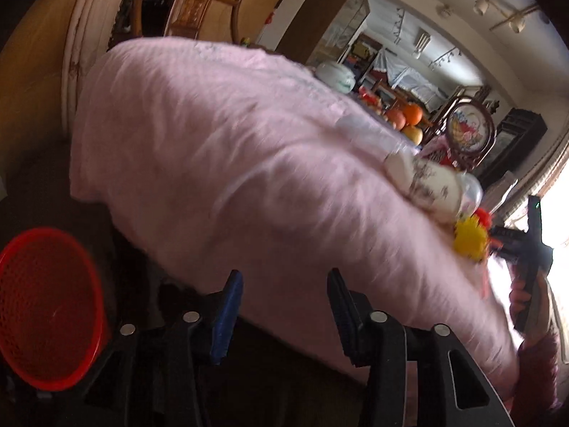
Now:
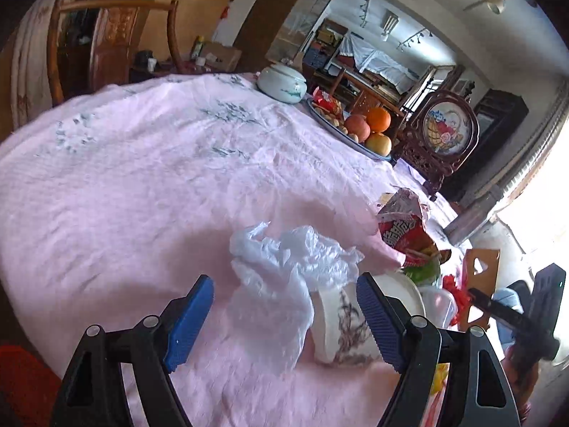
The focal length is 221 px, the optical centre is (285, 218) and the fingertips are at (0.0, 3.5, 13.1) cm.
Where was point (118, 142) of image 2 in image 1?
[242, 68]
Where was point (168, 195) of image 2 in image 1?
[289, 99]
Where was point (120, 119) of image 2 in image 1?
[237, 59]
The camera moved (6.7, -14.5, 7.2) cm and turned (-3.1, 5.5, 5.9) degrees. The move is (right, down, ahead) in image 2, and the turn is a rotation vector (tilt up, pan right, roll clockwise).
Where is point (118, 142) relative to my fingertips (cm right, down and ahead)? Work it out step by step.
Match in image 1: (242, 68)
Lens distortion: too large to triangulate
Depth by eye ≈ 17.6 cm
Right of the camera ≈ -17.8 cm
Down from the camera ≈ -8.2 cm
Offset = (right, down, depth) − fingertips = (-17.8, -8.2, 17.6) − (0.0, 3.5, 13.1) = (-17.8, -11.7, 4.5) cm
Is that point where the fingertips would close? no
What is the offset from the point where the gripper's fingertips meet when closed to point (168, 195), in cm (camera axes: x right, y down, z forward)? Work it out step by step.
Match in image 1: (289, 99)
Lens distortion: too large to triangulate
Depth by eye ≈ 17.2 cm
Right of the camera ≈ -10.1 cm
Down from the camera ≈ -2.0 cm
Offset = (right, down, depth) − fingertips = (-10.1, -2.0, 17.2) − (0.0, 3.5, 13.1) = (-10.1, -5.5, 4.1) cm
Is that point where the fingertips would close? no
